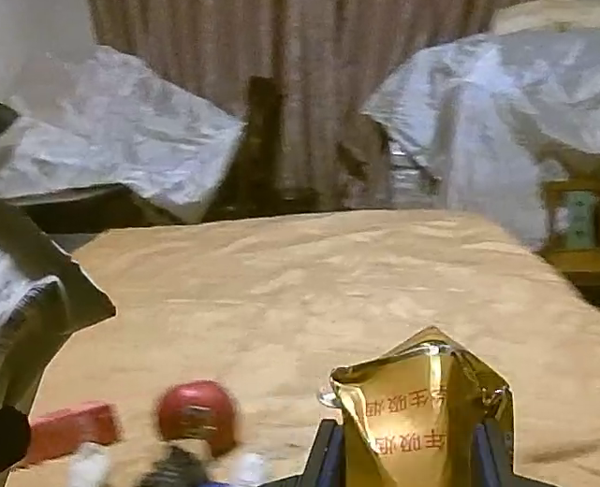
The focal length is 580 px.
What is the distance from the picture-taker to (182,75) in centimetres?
274.9

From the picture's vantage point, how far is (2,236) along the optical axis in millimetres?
158

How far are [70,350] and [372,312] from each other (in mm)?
452

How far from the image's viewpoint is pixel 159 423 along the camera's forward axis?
0.504 metres

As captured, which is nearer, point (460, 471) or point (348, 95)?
point (460, 471)

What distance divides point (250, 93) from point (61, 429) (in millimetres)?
1974

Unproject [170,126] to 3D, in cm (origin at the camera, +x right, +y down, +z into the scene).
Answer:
(-57.1, -50.6, 242.9)

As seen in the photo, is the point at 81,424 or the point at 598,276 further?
the point at 598,276

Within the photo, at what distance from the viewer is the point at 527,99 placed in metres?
1.914

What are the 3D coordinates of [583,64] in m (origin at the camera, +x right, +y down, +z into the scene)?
(1.049, -0.712, 1.928)

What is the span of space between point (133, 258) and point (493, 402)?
1.264 meters

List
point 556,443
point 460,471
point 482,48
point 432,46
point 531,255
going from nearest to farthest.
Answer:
point 460,471 < point 556,443 < point 531,255 < point 482,48 < point 432,46

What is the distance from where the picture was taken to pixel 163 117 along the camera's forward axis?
2544mm

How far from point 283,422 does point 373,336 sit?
23.6 cm

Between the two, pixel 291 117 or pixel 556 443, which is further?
pixel 291 117

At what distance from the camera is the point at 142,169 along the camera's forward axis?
2216 mm

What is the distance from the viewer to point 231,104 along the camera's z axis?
2.749 meters

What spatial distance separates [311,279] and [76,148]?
1560 millimetres

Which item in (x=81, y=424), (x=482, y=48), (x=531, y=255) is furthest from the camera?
(x=482, y=48)

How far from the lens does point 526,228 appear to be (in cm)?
199.0

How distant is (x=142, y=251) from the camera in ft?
4.402

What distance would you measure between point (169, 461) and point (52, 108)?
227.7cm

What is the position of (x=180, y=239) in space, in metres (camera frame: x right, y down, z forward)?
(-0.304, -0.012, 1.433)
